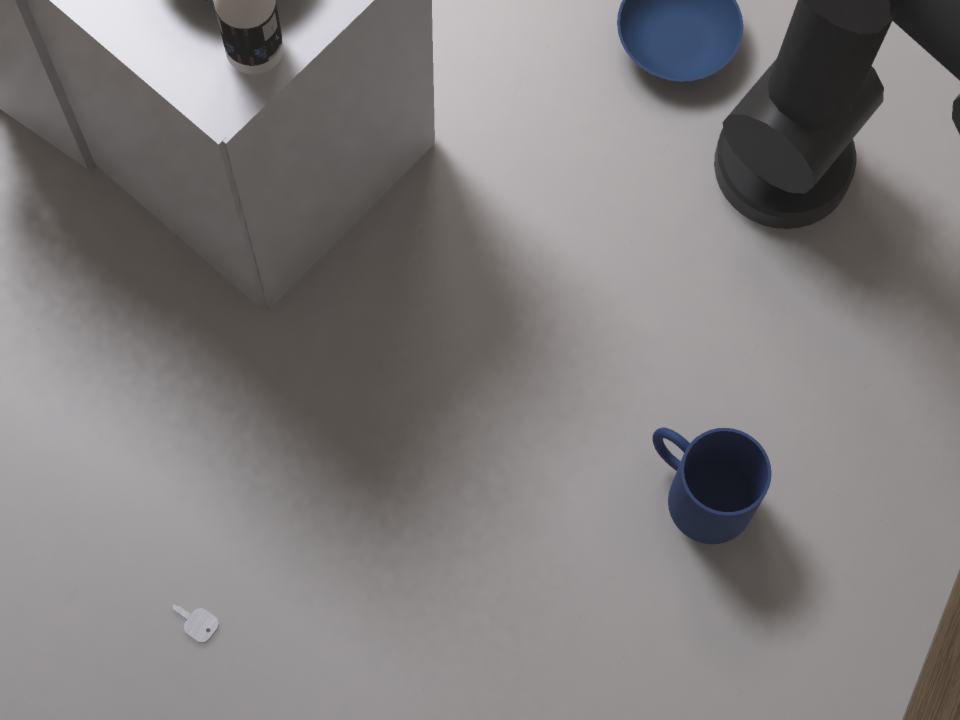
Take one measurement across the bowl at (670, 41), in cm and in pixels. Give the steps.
Real size ≈ 12.2 cm
Edges: (620, 41), (740, 41)
Size in the image = 740 - 620 = 120 px
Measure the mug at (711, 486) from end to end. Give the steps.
Real size ≈ 8.9 cm
Edges: (671, 486), (768, 486)
Size in the image = 768 - 671 = 97 px
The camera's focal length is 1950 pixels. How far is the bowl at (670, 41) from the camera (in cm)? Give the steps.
Distance from the camera = focal length * real size / size in the image = 1950 * 12.2 / 120 = 198.2 cm
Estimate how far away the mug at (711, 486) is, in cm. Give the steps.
Distance from the camera = focal length * real size / size in the image = 1950 * 8.9 / 97 = 178.9 cm
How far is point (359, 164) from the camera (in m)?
1.834
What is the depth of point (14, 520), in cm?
184.0
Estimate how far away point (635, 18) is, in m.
2.005
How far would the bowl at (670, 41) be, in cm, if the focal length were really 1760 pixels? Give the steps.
Distance from the camera = focal length * real size / size in the image = 1760 * 12.2 / 120 = 178.9 cm
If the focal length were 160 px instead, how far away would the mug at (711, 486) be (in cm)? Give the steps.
Distance from the camera = focal length * real size / size in the image = 160 * 8.9 / 97 = 14.7 cm
